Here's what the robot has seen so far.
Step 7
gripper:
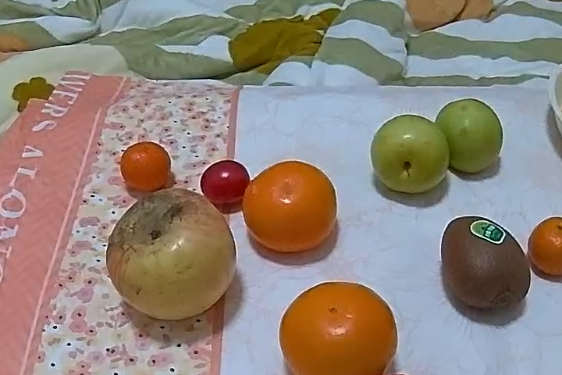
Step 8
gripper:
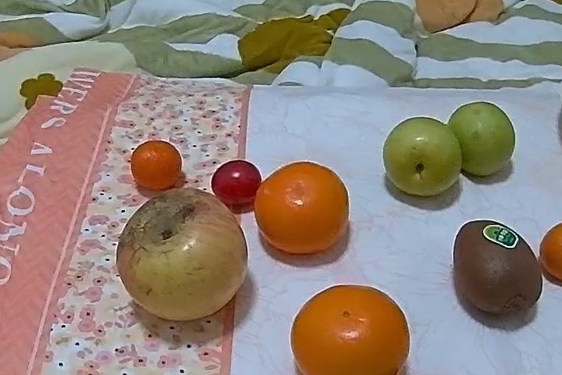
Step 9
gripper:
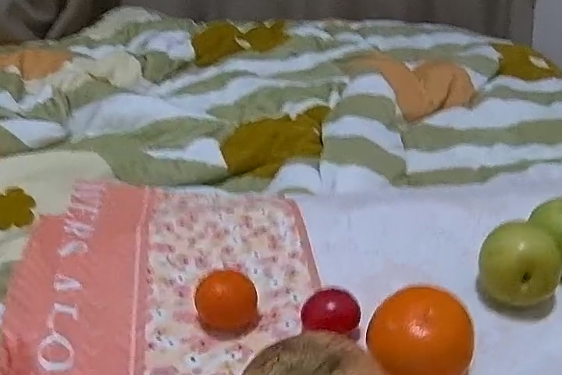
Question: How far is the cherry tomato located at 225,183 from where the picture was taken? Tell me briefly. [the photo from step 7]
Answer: I'd say 38.3 centimetres.

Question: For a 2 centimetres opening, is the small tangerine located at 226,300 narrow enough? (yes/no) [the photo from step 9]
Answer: no

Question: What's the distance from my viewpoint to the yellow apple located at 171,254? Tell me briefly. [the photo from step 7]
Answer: I'd estimate 29.7 centimetres.

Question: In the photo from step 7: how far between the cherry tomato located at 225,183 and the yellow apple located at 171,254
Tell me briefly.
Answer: Straight line: 10.2 centimetres.

